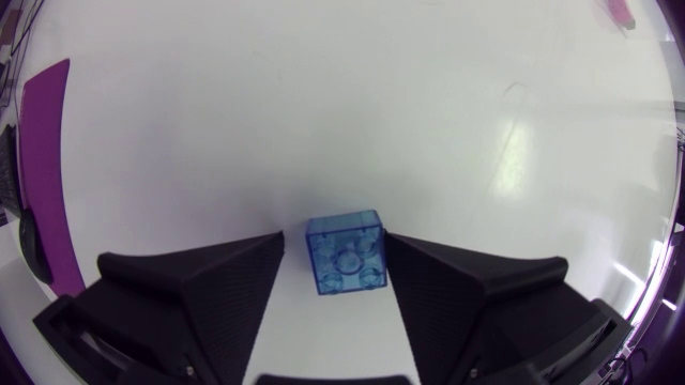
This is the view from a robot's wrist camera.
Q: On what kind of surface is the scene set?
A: A smooth, white tabletop
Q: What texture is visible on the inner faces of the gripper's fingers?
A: Fine parallel ridges
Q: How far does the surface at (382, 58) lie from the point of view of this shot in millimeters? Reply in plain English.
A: I'd say 102 millimeters.
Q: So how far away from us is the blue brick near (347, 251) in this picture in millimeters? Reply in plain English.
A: About 98 millimeters.
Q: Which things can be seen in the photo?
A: A translucent blue brick, black gripper fingers, a purple strip, a pink object, a black device and cables
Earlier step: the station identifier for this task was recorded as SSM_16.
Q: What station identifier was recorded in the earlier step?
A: The recorded station identifier was SSM_16.
